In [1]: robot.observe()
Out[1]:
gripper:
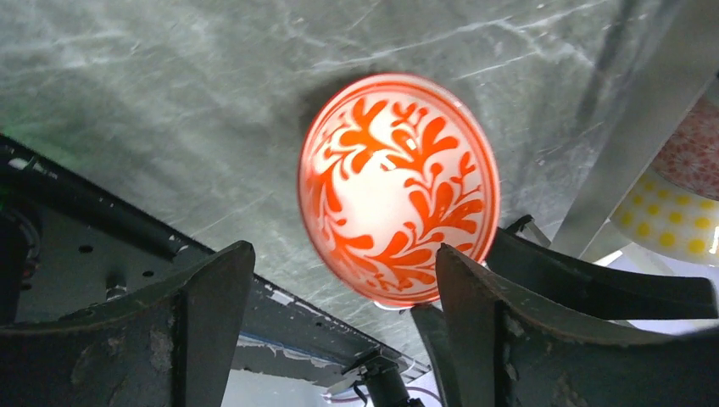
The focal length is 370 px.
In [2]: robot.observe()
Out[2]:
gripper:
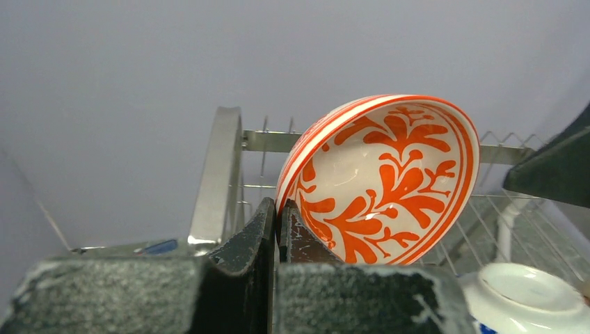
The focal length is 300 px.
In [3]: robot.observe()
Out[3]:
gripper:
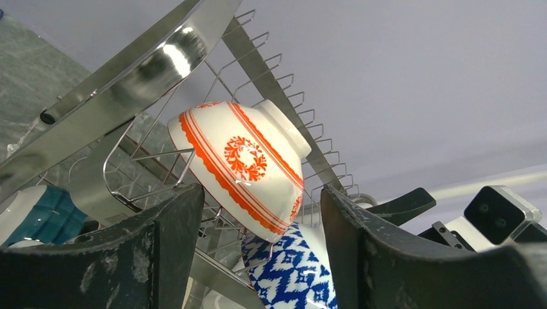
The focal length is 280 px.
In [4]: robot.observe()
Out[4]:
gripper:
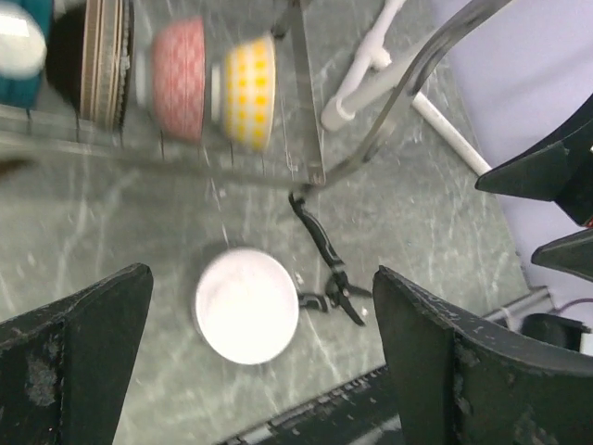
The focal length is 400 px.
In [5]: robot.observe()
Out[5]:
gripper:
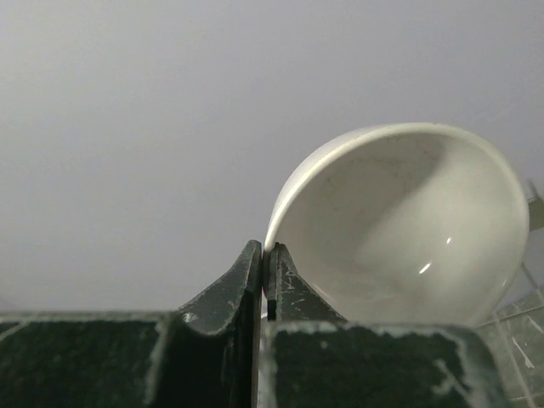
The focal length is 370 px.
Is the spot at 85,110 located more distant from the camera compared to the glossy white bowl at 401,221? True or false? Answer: true
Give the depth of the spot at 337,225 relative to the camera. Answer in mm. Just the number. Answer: 169
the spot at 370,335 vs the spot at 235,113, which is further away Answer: spot at 235,113
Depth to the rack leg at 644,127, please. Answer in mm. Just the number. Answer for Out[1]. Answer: 216
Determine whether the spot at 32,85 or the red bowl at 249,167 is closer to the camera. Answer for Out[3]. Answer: red bowl at 249,167
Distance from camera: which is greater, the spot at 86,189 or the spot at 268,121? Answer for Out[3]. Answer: spot at 268,121
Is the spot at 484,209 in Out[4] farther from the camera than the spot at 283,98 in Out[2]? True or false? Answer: true
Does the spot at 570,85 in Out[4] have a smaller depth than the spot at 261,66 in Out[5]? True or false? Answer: false
